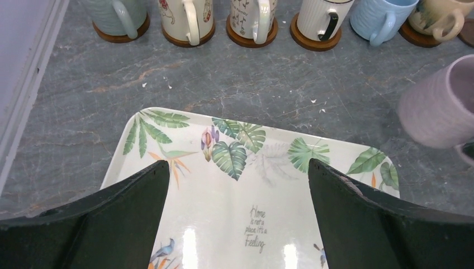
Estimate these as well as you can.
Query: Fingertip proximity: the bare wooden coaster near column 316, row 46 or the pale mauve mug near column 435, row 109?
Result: pale mauve mug
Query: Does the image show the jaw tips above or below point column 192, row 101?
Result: below
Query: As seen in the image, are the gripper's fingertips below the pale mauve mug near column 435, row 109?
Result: yes
